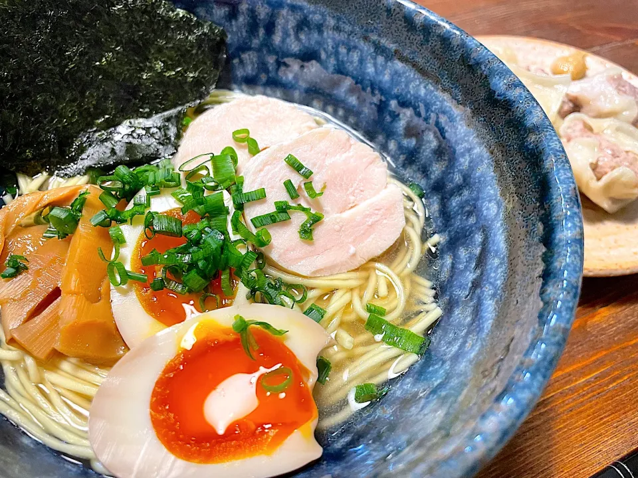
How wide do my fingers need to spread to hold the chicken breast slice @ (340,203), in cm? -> 5.2 cm, roughly.
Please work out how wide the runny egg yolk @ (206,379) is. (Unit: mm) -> Somewhere near 35 mm.
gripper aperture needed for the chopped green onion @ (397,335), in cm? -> Probably around 0.6 cm.
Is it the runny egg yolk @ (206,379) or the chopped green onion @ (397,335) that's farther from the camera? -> The chopped green onion is more distant.
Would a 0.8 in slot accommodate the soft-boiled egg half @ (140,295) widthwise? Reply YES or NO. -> NO.
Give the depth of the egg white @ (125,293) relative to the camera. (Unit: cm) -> 17.0 cm, roughly.
